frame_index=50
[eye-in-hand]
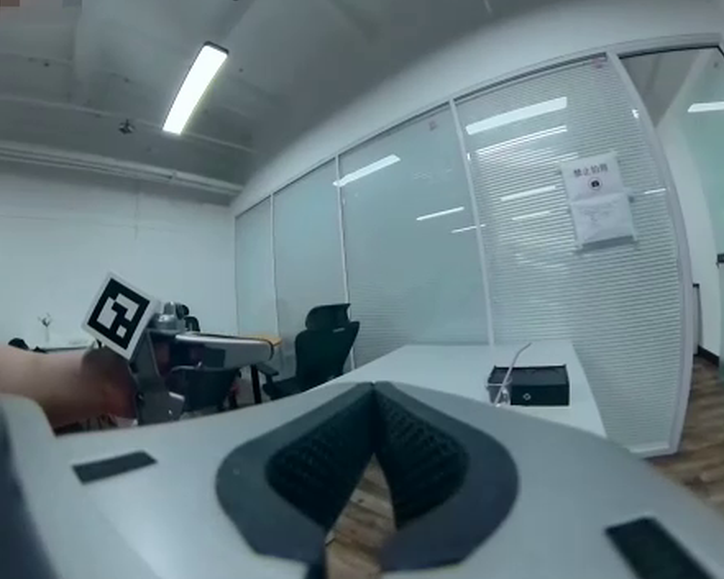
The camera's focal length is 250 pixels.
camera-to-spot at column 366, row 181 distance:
73.5 inches.
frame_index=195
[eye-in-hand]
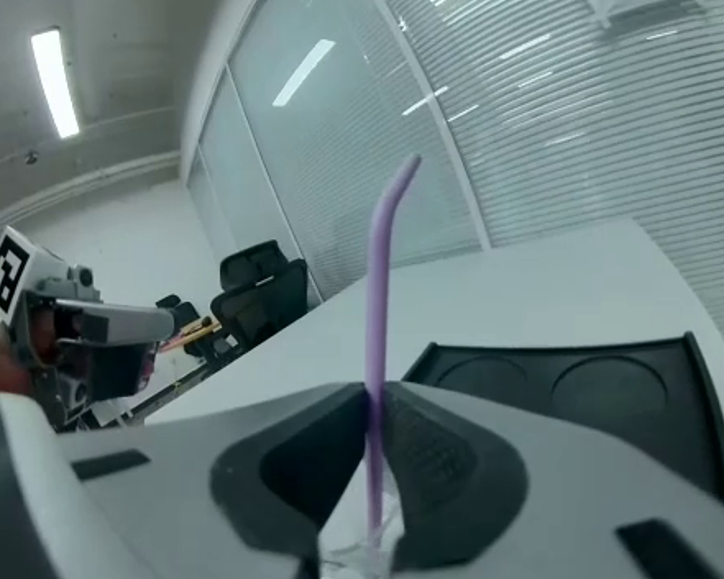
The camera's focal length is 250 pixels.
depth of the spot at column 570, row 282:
14.6 inches.
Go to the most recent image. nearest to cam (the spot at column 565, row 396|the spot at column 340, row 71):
The spot at column 565, row 396.
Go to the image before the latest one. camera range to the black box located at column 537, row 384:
24.1 inches.
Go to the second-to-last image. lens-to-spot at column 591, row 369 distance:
39.3 inches.
